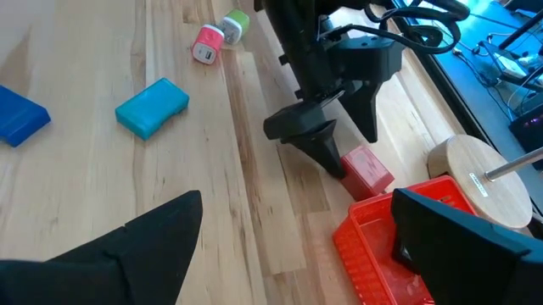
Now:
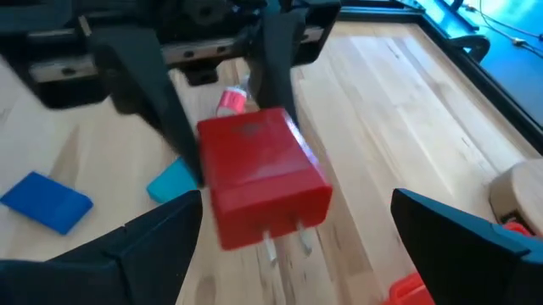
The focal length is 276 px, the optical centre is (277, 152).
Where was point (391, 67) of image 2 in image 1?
hidden
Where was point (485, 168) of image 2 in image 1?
[427, 139]
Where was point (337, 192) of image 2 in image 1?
hidden
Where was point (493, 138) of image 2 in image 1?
[435, 116]
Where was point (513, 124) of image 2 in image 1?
[451, 107]
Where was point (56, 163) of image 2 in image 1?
[2, 68]
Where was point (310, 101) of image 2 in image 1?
hidden
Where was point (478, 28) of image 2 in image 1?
hidden
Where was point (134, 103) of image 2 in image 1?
moved
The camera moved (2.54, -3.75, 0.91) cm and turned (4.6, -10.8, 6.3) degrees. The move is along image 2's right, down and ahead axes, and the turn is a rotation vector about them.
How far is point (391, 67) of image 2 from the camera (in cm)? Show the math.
In image 1: hidden, so can't triangulate
Depth by eye ≈ 46.9 cm
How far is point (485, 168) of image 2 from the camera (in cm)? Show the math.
In image 1: (427, 139)
Lens distortion: small
With the camera's turn undone = (427, 139) rotated by (-4.6, 10.8, -6.3) degrees = (501, 139)
Shift in y = 139 - 168 = -29 px
Pixels from centre = 139 - 152 = -13 px
Depth = (focal length * move down - pixels from centre * move ahead) / shift = (276 * (-3.75) - (-13) * 0.91) / (-29) = (-1035 - (-11.83)) / (-29) = -1023.17 / (-29) = 35.3 cm
